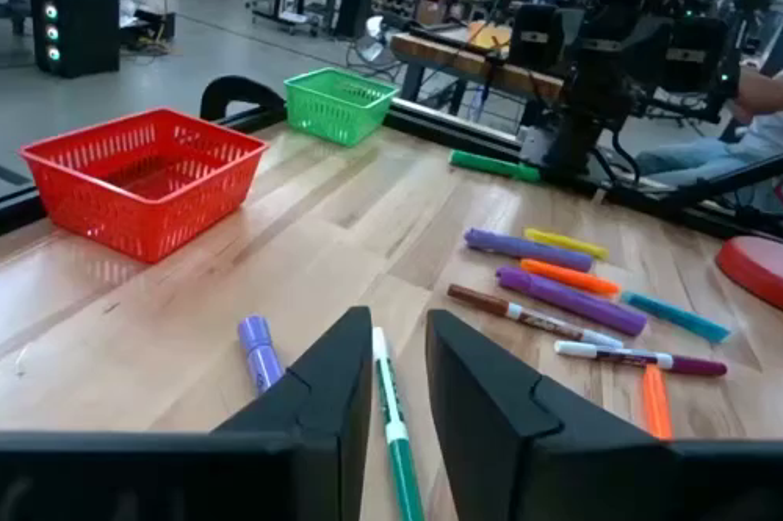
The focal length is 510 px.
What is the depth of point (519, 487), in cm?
6.2
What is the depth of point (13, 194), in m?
0.365
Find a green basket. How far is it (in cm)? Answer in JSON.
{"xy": [339, 102], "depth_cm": 62.6}
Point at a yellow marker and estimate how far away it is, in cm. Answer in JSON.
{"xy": [552, 240], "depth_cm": 52.4}
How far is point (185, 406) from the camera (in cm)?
25.7
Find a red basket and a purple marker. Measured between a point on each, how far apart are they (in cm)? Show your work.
Red basket: pixel (144, 177), depth ≈ 44.8 cm
Purple marker: pixel (541, 288), depth ≈ 41.8 cm
Offset across the image ≈ 35.3 cm
Depth offset = 44.8 - 41.8 = 3.0 cm
Straight-line distance = sqrt(offset across the image^2 + depth offset^2) = sqrt(35.3^2 + 3.0^2) = 35.4 cm
